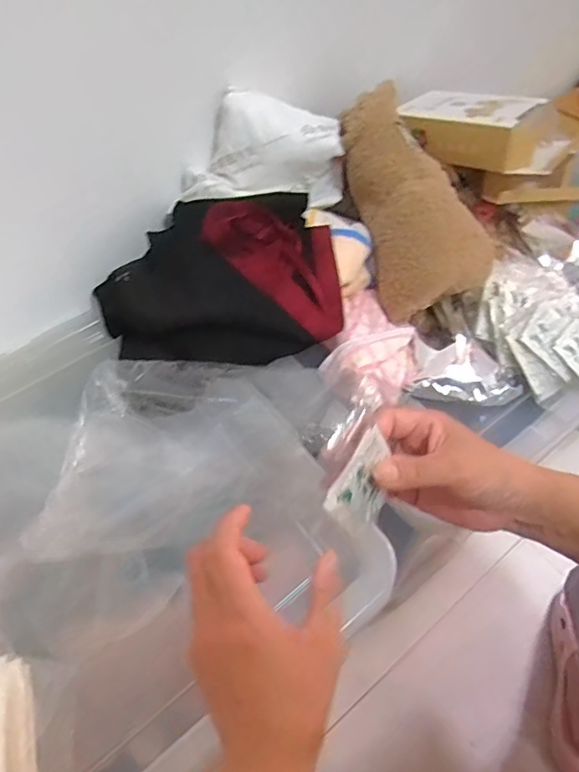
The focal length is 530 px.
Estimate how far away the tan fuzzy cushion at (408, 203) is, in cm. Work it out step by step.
Opposite edges: (362, 95), (461, 293)
True size ≈ 25.7 cm
Size in pixels = √((461 − 362)² + (293 − 95)²) = 221 px
Depth = focal length × true size / size in pixels = 530 × 25.7 / 221 = 61.6 cm
